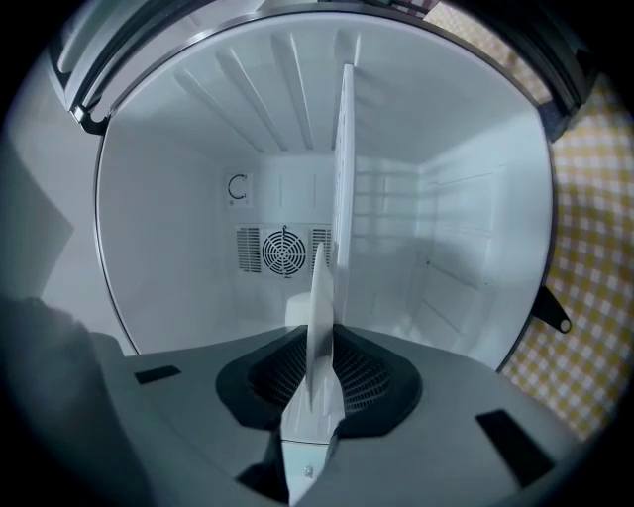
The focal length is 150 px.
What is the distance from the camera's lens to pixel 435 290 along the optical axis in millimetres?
197

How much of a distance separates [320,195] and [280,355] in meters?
0.232

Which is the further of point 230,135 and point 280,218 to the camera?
point 280,218

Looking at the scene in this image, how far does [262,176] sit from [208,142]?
0.104 m

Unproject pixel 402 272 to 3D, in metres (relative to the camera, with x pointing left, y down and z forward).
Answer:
(-0.164, 0.036, 0.263)

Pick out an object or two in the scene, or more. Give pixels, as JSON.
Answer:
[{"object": "plate", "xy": [319, 288]}]

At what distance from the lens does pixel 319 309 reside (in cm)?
10.2

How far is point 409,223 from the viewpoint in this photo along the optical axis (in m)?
0.242

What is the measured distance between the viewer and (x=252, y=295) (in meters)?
0.299

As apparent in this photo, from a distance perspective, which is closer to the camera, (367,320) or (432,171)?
(432,171)

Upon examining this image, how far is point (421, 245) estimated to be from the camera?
0.239 meters

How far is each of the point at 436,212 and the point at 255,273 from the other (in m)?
0.343

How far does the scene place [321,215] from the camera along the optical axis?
9.88 inches

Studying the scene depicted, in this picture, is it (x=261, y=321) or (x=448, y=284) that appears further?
(x=261, y=321)

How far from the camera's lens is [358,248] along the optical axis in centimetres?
26.2

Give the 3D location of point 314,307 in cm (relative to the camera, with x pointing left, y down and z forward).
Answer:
(0.1, 3.7, 10.0)

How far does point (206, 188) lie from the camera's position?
0.213 m

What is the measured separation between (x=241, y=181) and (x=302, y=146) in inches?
5.13
